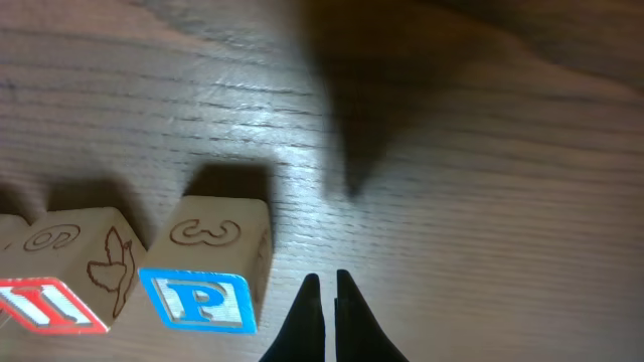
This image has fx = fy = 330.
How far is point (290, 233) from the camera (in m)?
0.12
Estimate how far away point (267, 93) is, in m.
0.09
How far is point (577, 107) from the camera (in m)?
0.08
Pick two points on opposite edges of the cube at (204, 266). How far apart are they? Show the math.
Actual size: about 4.2 cm
Edges: (201, 329), (209, 197)
Size in the image = sqrt((209 - 201)^2 + (329 - 197)^2) = 132 px
